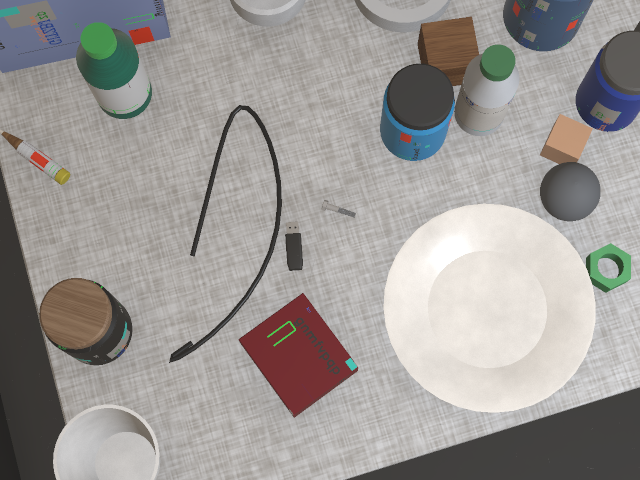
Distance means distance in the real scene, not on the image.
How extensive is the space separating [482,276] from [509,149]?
0.133 metres

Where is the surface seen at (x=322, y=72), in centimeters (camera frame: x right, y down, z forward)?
(0.3, -16.8, 115.5)

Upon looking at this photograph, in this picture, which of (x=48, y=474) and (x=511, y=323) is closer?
(x=511, y=323)

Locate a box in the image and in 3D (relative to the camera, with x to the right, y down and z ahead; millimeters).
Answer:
[298,355], at (-20, 106, 1059)

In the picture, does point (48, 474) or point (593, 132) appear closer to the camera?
point (593, 132)

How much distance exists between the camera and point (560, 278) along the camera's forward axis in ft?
3.584

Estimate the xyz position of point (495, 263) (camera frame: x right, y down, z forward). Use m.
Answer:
(0.169, 0.023, 1.104)

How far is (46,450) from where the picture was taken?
173.8cm

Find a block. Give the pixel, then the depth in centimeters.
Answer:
(448, 46), 110.7 centimeters

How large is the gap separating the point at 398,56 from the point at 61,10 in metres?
0.334

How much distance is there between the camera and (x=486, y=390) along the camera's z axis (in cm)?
106.7

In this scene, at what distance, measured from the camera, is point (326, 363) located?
105.7cm

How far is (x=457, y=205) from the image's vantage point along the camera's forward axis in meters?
1.122

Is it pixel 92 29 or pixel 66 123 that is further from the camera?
pixel 66 123

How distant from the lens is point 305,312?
1.068 m

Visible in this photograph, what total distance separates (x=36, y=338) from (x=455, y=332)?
895 mm

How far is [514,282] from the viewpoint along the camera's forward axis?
1.099m

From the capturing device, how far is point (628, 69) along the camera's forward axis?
1032 millimetres

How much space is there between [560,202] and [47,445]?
986mm
